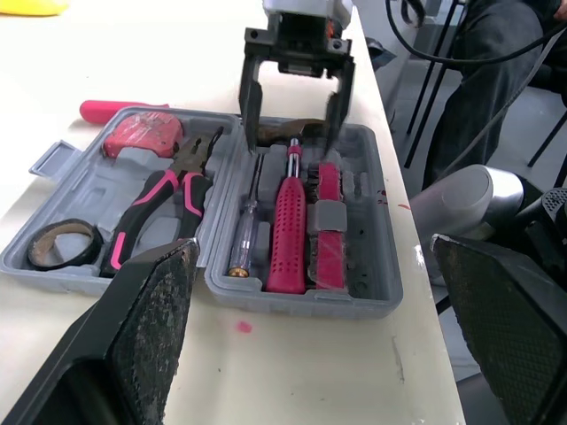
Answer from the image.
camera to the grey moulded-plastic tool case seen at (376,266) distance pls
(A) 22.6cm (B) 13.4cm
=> (A) 22.6cm
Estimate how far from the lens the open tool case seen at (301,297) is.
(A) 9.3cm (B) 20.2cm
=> (B) 20.2cm
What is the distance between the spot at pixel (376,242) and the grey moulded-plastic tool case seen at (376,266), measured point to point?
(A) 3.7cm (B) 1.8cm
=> (B) 1.8cm
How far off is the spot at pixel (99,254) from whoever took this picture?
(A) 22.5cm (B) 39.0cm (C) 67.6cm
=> (A) 22.5cm
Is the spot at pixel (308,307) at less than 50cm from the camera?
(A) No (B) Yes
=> (B) Yes
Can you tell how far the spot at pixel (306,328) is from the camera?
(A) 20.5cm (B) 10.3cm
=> (A) 20.5cm
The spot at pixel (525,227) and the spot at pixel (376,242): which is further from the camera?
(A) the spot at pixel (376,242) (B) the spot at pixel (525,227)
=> (B) the spot at pixel (525,227)
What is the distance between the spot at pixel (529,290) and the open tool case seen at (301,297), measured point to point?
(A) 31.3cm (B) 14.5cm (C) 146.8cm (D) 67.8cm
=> (B) 14.5cm
